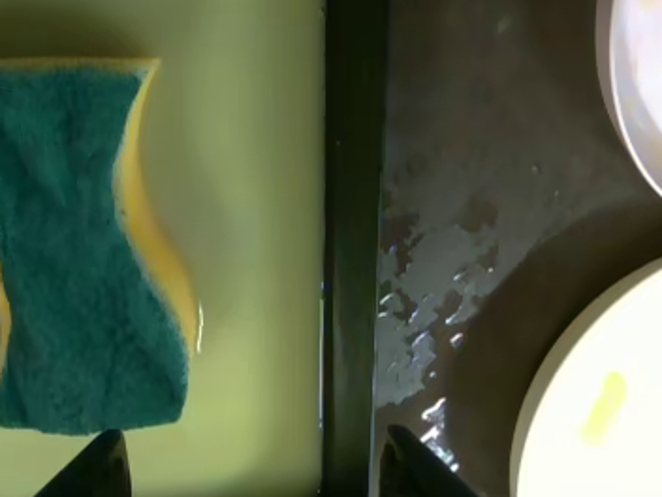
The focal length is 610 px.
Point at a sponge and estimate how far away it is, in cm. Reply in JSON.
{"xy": [17, 128], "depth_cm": 16.5}
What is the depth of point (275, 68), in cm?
19.9
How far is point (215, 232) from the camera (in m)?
0.21
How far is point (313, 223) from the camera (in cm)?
21.8
